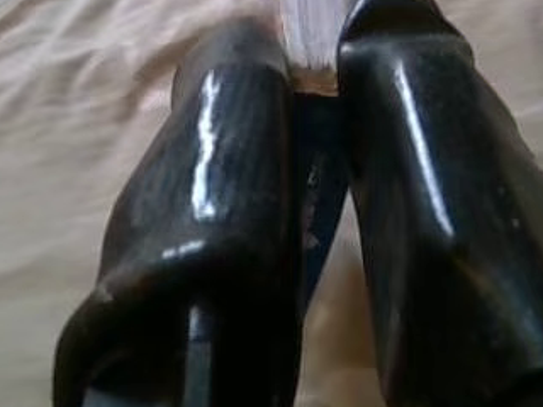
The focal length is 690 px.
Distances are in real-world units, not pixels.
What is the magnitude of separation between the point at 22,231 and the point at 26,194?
2.7 centimetres

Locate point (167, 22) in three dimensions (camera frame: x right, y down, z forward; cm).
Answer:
(-7.2, -12.4, 45.5)

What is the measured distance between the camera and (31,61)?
492 mm

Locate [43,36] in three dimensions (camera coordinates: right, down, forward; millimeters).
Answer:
(-171, -125, 501)

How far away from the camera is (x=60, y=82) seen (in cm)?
46.8

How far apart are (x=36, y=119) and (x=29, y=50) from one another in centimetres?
7.2

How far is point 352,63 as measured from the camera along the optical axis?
7.3 centimetres

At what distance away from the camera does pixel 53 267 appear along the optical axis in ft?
1.297

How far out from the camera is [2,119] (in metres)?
0.473

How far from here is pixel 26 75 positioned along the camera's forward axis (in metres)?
0.486

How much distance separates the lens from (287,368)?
3.19 inches

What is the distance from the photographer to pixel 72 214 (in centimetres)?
40.9

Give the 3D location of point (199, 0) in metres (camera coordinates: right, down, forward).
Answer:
(-0.050, -0.140, 0.454)

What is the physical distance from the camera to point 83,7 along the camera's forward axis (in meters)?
0.500
